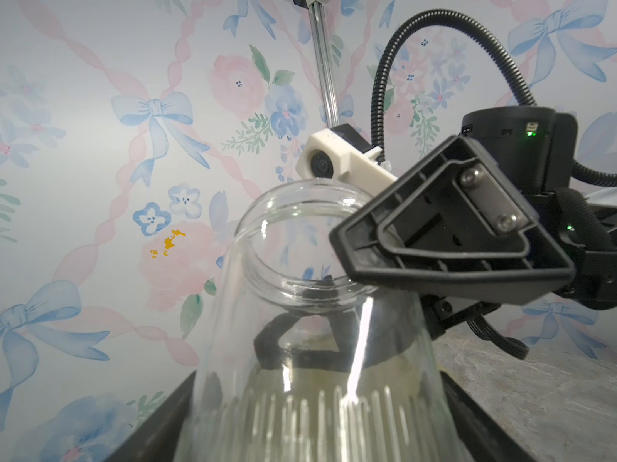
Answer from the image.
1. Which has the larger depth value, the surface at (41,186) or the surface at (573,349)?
The surface at (573,349)
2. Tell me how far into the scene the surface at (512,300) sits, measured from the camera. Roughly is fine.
About 3 inches
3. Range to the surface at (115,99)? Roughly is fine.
About 20 inches
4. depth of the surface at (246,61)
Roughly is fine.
About 26 inches
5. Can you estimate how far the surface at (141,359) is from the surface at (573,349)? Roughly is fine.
About 38 inches
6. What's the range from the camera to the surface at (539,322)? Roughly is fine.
About 24 inches
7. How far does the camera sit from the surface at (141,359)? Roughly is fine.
About 20 inches
